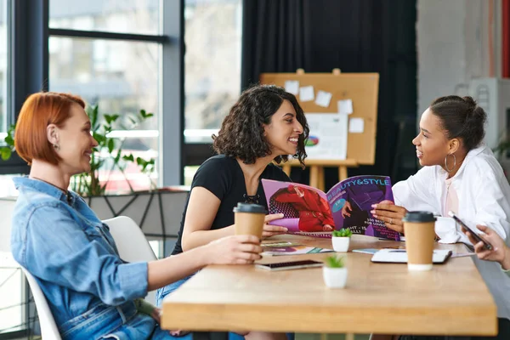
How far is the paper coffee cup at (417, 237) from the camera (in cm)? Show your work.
Edge pixels: (419, 211), (419, 270)
Physical size ≈ 14.3 cm
Size in the image = 270 − 211 = 59 px
Focal length ≈ 1110 px
Distance = focal length × physical size / size in the image = 1110 × 14.3 / 59 = 269.0 cm
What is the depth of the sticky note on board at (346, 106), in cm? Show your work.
Edge pixels: (347, 99), (347, 114)
Physical size ≈ 10.2 cm
Size in the image = 114 − 99 = 15 px
Distance = focal length × physical size / size in the image = 1110 × 10.2 / 15 = 754.8 cm
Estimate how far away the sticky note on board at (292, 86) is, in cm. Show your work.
Edge pixels: (283, 87), (299, 87)
Physical size ≈ 10.0 cm
Size in the image = 299 − 283 = 16 px
Distance = focal length × physical size / size in the image = 1110 × 10.0 / 16 = 693.8 cm
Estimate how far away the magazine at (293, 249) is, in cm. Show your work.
Edge pixels: (261, 253), (333, 250)
Physical size ≈ 19.7 cm
Size in the image = √((333 − 261)² + (253 − 250)²) = 72 px
Distance = focal length × physical size / size in the image = 1110 × 19.7 / 72 = 303.7 cm
